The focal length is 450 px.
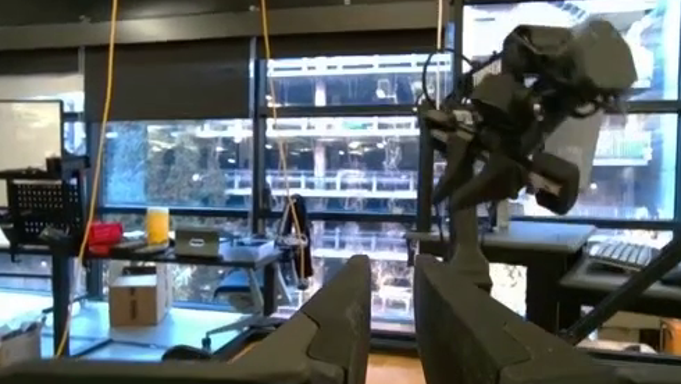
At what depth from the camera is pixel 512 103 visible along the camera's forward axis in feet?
1.438

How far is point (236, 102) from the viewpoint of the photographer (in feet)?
10.283

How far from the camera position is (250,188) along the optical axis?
10.421 feet

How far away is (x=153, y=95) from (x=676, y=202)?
351.0cm

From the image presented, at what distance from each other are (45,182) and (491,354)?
218.5cm

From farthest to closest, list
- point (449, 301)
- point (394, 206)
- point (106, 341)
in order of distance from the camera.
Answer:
1. point (394, 206)
2. point (106, 341)
3. point (449, 301)

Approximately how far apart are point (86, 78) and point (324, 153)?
178.1 cm

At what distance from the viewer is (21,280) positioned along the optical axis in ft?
10.012

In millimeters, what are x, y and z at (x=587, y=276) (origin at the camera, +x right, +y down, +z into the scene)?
(607, 207, 1087)

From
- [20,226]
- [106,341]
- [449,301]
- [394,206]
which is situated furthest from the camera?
[394,206]

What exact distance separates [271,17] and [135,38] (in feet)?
3.294

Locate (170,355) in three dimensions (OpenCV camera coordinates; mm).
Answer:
(-255, 245, 673)

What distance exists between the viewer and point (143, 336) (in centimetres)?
260.9

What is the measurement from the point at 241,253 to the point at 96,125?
6.554 feet

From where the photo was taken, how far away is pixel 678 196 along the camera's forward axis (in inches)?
104.91

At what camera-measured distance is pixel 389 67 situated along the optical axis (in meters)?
2.925

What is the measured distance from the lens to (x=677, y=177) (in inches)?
105.04

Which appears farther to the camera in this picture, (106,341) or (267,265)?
(106,341)

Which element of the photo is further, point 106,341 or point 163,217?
point 106,341

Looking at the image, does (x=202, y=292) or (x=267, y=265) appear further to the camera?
(x=202, y=292)

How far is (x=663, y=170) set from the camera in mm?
2688

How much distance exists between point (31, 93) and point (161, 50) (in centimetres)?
103.3

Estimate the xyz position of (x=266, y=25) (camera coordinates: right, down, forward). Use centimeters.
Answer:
(-49.3, -110.0, 300.0)
